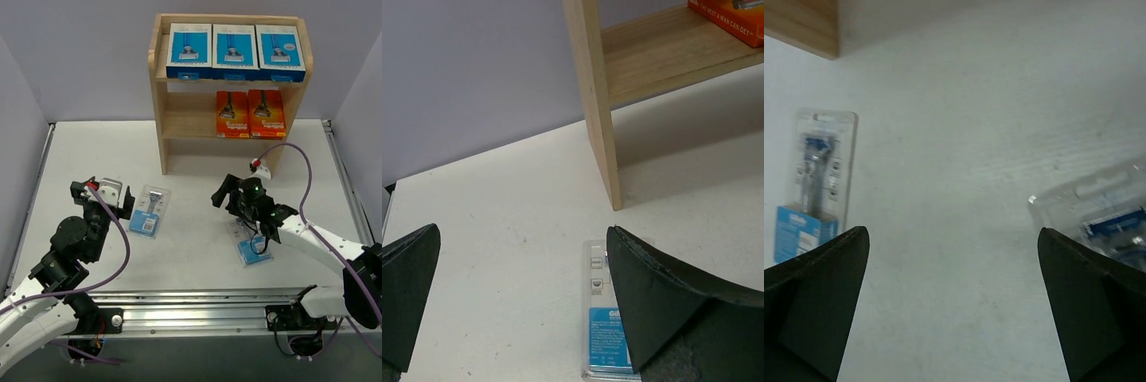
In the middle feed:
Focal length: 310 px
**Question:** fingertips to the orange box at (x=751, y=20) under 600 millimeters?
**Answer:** yes

